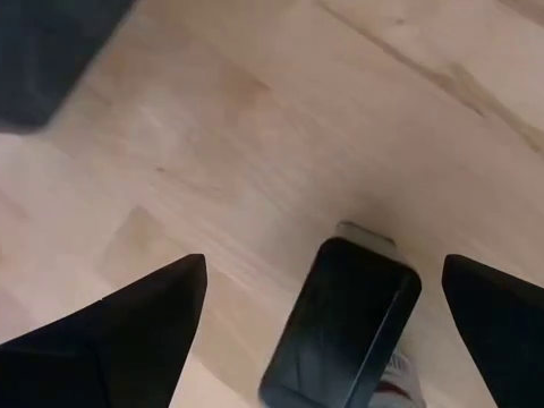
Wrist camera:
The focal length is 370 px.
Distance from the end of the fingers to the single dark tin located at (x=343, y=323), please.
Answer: 0.6 in
